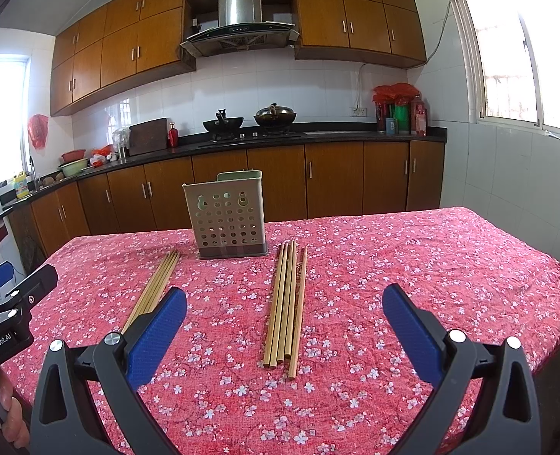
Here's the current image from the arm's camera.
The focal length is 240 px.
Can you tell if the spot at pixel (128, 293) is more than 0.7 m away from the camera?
no
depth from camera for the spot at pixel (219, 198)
approximately 0.373 m
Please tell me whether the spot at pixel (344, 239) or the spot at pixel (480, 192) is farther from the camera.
the spot at pixel (480, 192)
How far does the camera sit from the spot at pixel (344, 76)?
approximately 1.763 m
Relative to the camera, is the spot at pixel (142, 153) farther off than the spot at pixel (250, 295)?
yes
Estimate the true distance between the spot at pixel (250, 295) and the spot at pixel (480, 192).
approximately 1.681 m
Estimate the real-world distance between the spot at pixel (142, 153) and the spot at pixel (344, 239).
approximately 2.024 m
